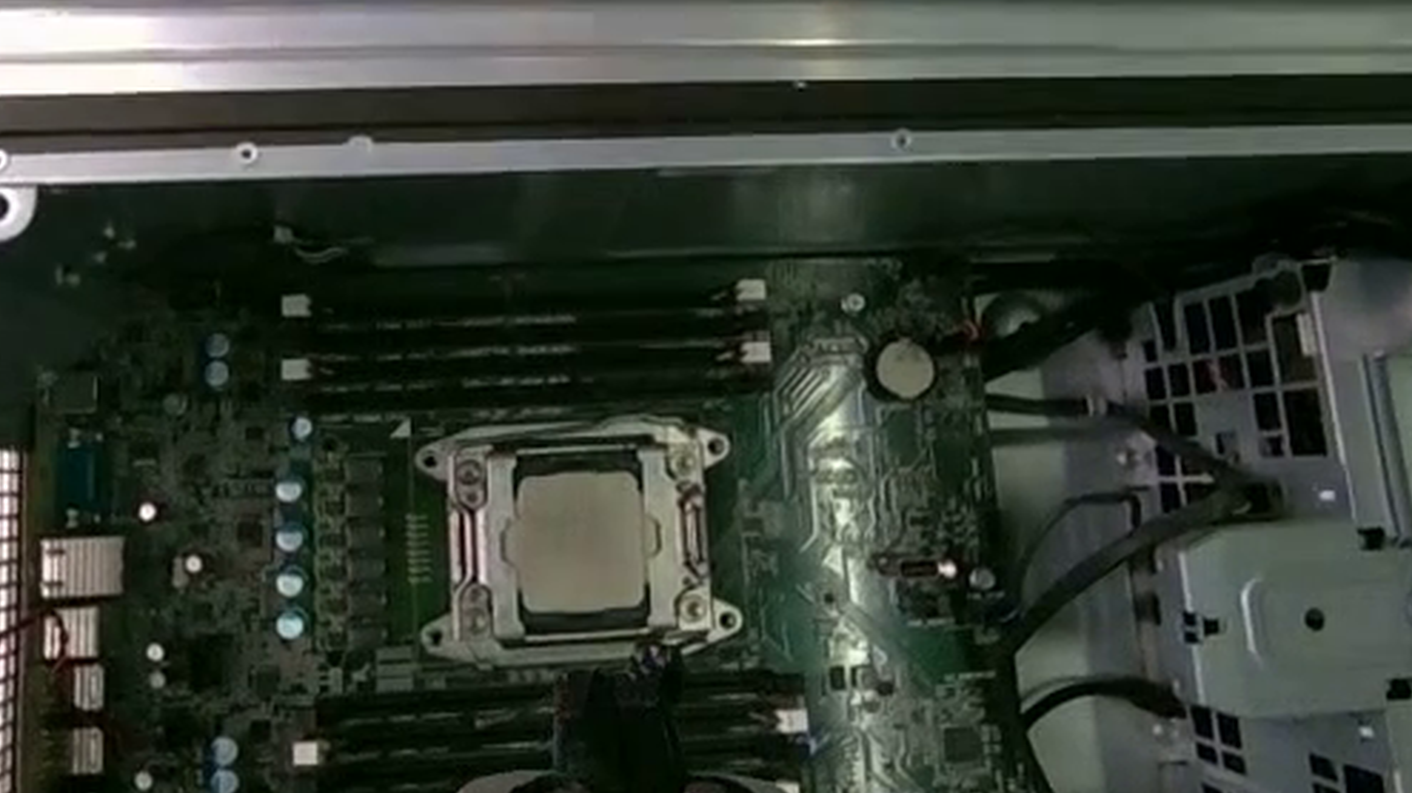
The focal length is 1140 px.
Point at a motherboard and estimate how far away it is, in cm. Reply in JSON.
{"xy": [349, 503], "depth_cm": 35.9}
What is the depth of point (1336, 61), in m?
0.45
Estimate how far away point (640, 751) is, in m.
0.14
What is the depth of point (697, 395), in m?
0.38
